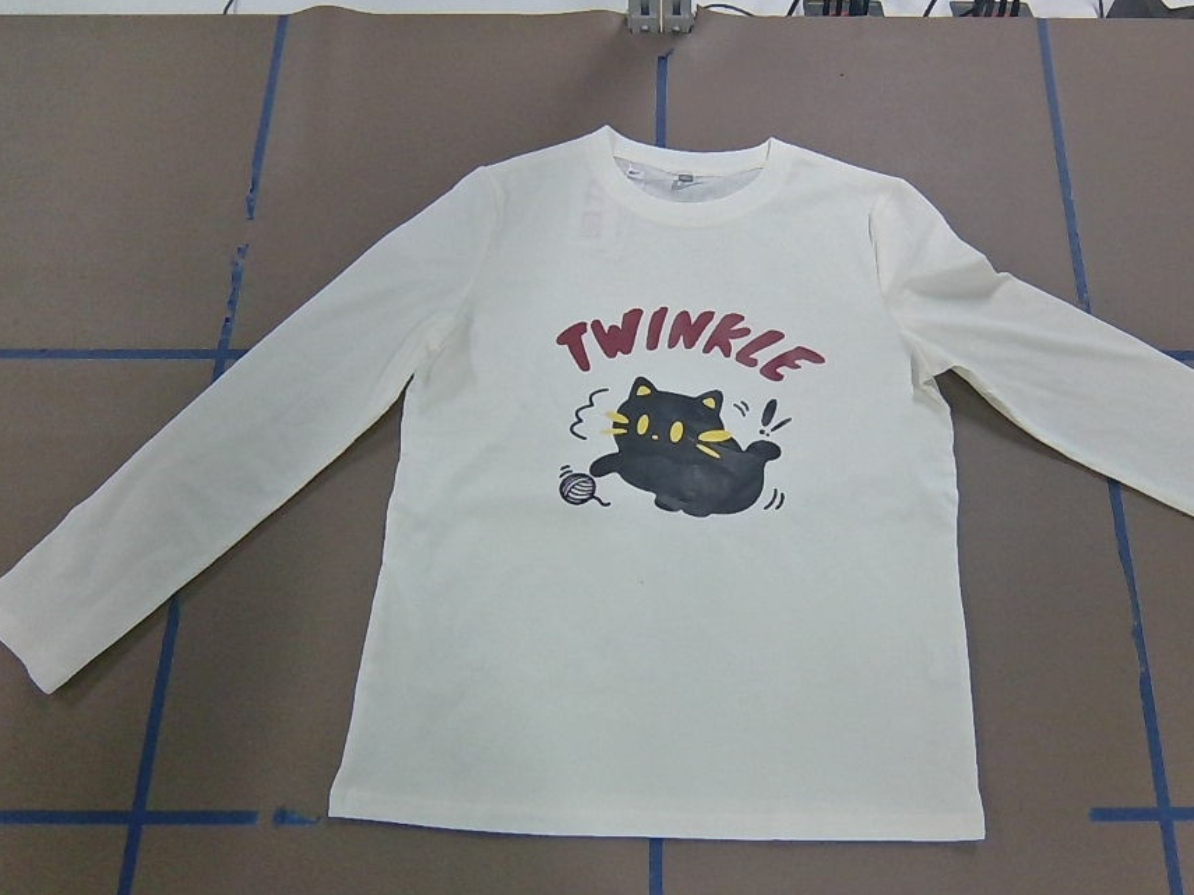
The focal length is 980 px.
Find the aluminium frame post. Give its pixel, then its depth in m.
(659, 2), 0.989 m
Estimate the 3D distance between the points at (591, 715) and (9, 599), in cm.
49.0
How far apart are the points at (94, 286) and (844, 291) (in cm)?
70.7
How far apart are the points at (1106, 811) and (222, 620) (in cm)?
72.7
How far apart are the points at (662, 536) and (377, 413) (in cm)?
27.5
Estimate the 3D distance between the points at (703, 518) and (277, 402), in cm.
39.5
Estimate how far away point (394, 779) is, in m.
0.762
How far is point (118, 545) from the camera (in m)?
0.827
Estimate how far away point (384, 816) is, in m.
0.754
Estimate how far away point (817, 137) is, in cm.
98.6
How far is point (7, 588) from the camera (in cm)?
80.5
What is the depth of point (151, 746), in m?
0.769
